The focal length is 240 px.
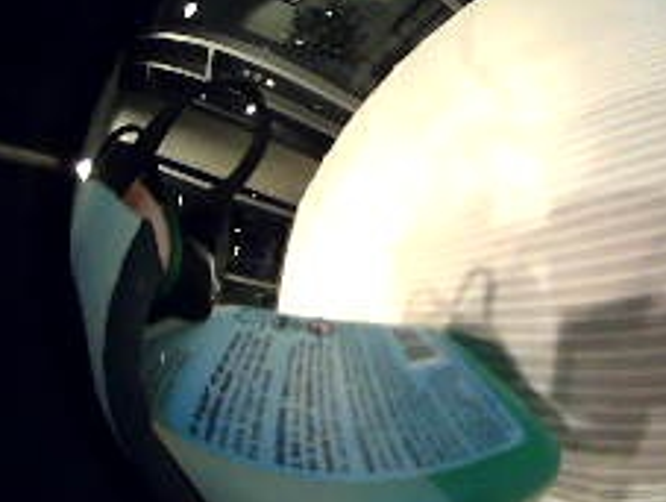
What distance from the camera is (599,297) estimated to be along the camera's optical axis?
43 millimetres

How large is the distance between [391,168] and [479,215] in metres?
0.14

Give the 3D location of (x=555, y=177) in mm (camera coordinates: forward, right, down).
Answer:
(67, 92, -32)

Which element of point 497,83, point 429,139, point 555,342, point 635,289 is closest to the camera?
point 635,289

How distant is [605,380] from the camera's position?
3.4cm

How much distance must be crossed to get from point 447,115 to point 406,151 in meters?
0.05

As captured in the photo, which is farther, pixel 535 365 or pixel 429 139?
pixel 429 139

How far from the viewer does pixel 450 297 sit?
11.5 centimetres

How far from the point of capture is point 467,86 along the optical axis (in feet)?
0.48

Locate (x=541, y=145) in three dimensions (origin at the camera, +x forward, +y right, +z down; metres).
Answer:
(0.076, 0.095, -0.053)

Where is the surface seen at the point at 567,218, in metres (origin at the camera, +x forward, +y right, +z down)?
(0.060, 0.089, -0.012)

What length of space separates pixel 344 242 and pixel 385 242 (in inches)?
3.64

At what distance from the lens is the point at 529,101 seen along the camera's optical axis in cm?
8.6

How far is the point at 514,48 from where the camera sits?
0.337ft

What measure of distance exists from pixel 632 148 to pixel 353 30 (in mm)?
2267

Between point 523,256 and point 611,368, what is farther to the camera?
point 523,256

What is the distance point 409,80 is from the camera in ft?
0.94

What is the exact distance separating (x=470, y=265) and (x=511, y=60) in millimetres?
162

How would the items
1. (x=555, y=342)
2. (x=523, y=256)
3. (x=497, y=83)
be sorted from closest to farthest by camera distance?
(x=555, y=342) < (x=523, y=256) < (x=497, y=83)

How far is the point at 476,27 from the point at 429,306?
0.31 metres

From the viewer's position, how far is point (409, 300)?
0.487 ft

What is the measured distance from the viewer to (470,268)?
0.11 meters

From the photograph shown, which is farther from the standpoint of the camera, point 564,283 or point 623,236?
point 564,283
